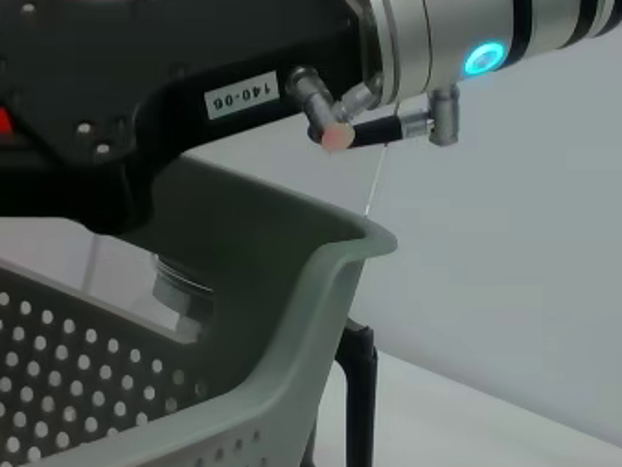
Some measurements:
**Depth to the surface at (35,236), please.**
Around 57.7 centimetres

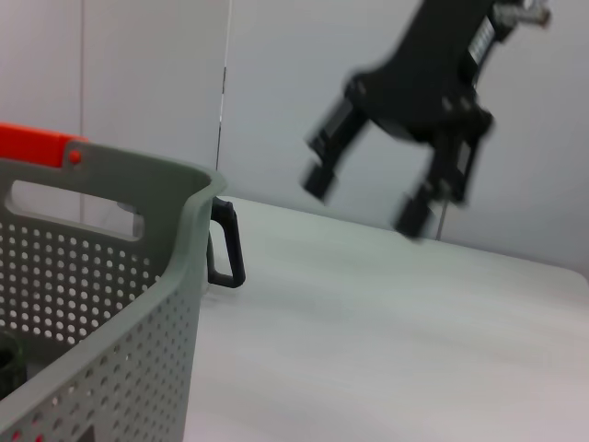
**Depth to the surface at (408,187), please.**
Around 88.6 centimetres

